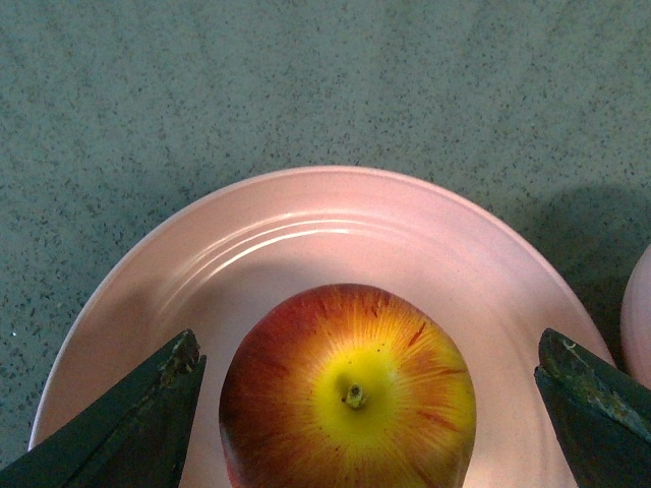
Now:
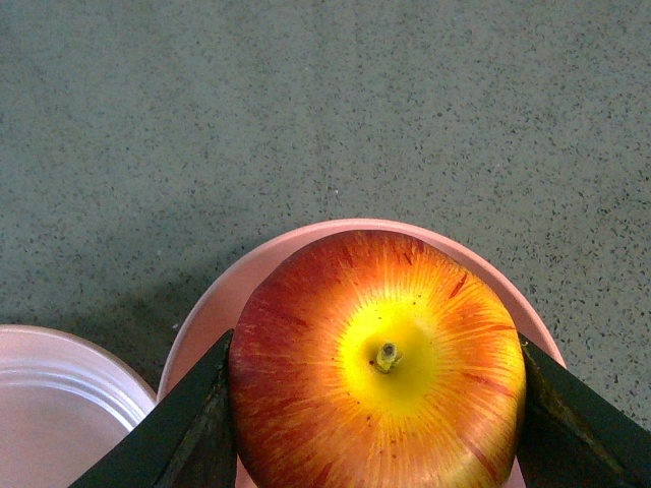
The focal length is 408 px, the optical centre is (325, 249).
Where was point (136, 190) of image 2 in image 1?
[476, 110]
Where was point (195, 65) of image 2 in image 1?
[522, 19]
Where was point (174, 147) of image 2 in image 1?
[508, 84]
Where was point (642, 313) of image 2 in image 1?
out of view
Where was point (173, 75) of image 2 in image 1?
[501, 22]
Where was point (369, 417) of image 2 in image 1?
moved
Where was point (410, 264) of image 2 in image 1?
moved
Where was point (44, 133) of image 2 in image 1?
[383, 37]
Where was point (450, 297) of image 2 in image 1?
moved
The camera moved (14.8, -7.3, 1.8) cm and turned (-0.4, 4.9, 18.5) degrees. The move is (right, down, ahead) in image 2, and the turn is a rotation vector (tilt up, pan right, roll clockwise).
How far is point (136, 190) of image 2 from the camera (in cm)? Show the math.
In image 1: (476, 110)
Lens distortion: small
With the camera's turn undone = (476, 110) rotated by (0.4, -4.9, -18.5) degrees = (388, 76)
Disparity in x = 388 - 136 = 252 px
Pixels from centre = 388 - 325 = 63 px
Depth = (focal length · move right - pixels from centre · move ahead) / disparity = (408 · 14.8 - 63 · 1.8) / 252 = (6038.4 - 113.4) / 252 = 5925 / 252 = 23.5 cm
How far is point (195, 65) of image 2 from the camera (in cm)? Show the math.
In image 1: (522, 19)
Lens distortion: small
With the camera's turn undone = (522, 19) rotated by (0.4, -4.9, -18.5) degrees = (402, -22)
Disparity in x = 402 - 195 = 207 px
Pixels from centre = 402 - 325 = 77 px
Depth = (focal length · move right - pixels from centre · move ahead) / disparity = (408 · 14.8 - 77 · 1.8) / 207 = (6038.4 - 138.6) / 207 = 5899.8 / 207 = 28.5 cm
